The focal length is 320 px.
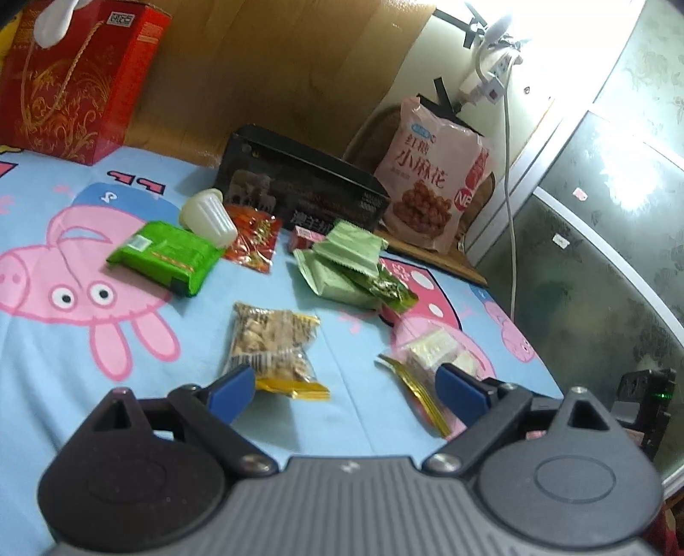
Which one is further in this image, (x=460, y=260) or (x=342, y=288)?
(x=460, y=260)

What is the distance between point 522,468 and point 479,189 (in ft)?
2.48

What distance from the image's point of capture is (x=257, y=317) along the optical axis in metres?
0.20

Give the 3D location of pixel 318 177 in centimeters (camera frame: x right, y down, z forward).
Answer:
(-3.4, -12.9, 33.0)

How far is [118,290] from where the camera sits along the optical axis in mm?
172

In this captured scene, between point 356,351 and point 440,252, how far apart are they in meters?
0.41

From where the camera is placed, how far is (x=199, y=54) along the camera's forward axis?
305 mm

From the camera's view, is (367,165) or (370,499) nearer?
(370,499)

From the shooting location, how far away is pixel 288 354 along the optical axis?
172 millimetres

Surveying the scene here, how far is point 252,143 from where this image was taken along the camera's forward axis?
0.28 meters

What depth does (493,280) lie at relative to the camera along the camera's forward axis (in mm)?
724

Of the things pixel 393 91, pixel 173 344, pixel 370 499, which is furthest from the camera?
pixel 393 91

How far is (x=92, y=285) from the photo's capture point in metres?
0.16

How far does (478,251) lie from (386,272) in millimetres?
524

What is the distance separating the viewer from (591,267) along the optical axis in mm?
536

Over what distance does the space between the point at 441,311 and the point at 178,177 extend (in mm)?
373

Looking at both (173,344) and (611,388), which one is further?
(611,388)

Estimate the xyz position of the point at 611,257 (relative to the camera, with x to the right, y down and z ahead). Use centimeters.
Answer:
(54.1, -8.1, 49.8)

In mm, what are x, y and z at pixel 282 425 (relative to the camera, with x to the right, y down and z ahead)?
(-39, 74, 172)

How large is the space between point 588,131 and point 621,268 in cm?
33.1

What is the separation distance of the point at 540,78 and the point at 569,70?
128mm

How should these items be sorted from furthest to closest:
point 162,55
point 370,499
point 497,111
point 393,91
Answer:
point 497,111 > point 393,91 > point 162,55 > point 370,499

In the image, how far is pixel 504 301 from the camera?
69.7 centimetres
